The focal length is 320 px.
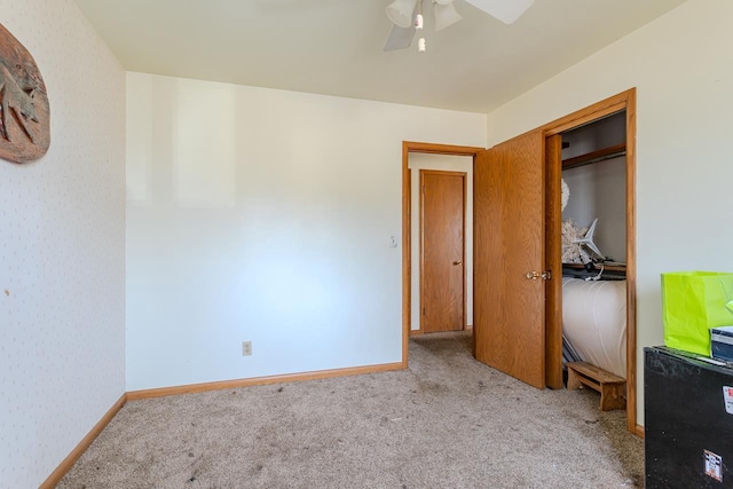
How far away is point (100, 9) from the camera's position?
178cm

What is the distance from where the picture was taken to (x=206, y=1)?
1708 mm

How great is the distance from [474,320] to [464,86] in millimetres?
2150

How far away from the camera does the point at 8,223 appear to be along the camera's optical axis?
1.31 meters

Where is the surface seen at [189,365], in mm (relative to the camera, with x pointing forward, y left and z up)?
(2543, 1385, -950)

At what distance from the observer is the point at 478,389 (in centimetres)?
256

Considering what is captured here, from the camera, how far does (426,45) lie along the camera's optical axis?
2051 millimetres

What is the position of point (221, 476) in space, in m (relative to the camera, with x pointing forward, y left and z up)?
(1.62, 0.72, -1.16)

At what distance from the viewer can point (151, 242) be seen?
246cm

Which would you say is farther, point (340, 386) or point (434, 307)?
point (434, 307)

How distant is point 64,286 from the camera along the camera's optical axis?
1.67m

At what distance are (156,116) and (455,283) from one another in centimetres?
369

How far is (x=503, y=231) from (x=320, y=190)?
1.66 meters

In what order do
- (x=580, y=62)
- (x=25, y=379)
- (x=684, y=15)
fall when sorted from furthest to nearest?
(x=580, y=62) → (x=684, y=15) → (x=25, y=379)

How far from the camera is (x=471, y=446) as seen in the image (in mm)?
1845

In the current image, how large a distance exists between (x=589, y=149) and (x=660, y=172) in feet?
6.72

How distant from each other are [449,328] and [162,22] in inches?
163

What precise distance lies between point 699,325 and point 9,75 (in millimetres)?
2908

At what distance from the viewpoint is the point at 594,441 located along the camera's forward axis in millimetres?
1876

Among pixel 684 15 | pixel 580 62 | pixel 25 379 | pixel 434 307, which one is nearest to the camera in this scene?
pixel 25 379

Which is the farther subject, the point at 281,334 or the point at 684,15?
the point at 281,334

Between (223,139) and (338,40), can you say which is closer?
(338,40)

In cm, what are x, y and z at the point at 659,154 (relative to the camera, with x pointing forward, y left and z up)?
(182, -164, 51)
